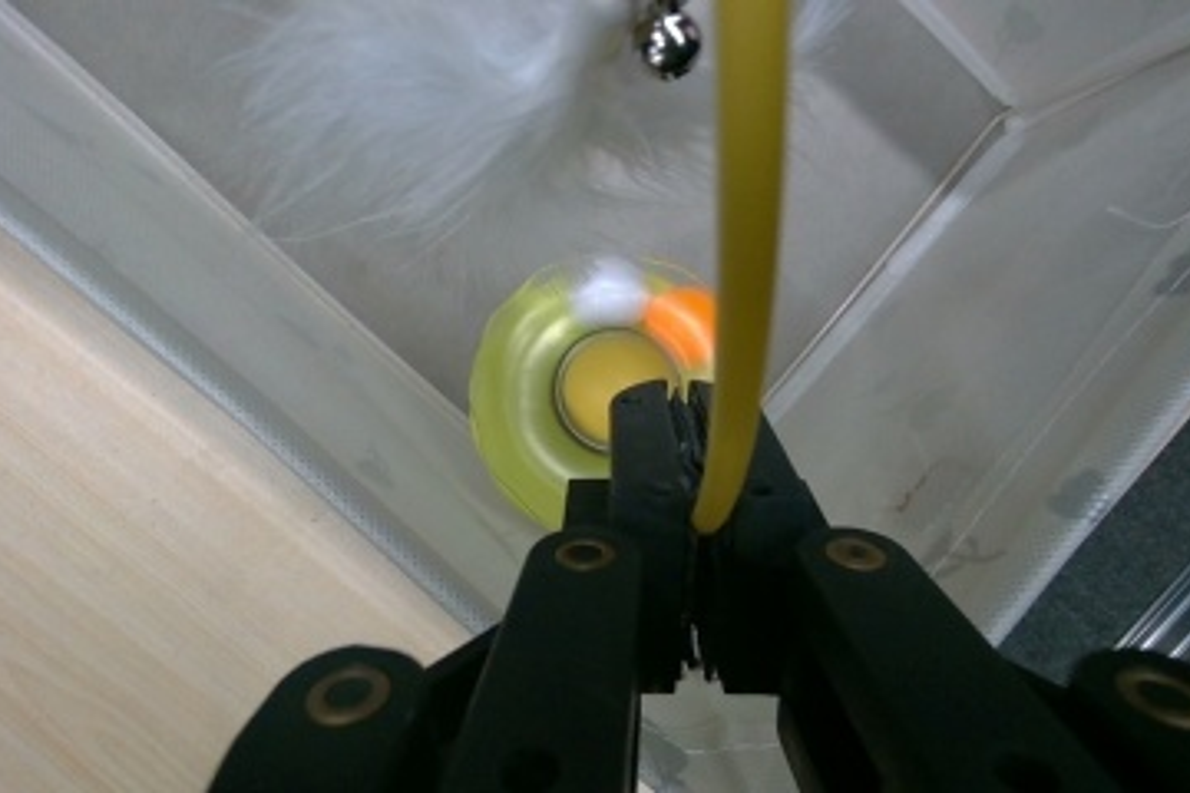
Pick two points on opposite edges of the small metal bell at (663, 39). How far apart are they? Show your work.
Actual span: about 2.7 cm
Edges: (636, 39), (699, 39)
Span in the image = 699 - 636 = 63 px
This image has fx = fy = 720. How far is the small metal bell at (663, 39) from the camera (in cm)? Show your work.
Depth = focal length * actual span / span in the image = 720 * 2.7 / 63 = 30.9 cm
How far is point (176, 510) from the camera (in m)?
0.317
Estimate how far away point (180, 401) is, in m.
0.314
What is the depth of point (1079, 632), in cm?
101.8
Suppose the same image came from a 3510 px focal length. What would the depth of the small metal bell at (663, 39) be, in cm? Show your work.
Depth = focal length * actual span / span in the image = 3510 * 2.7 / 63 = 150.4 cm
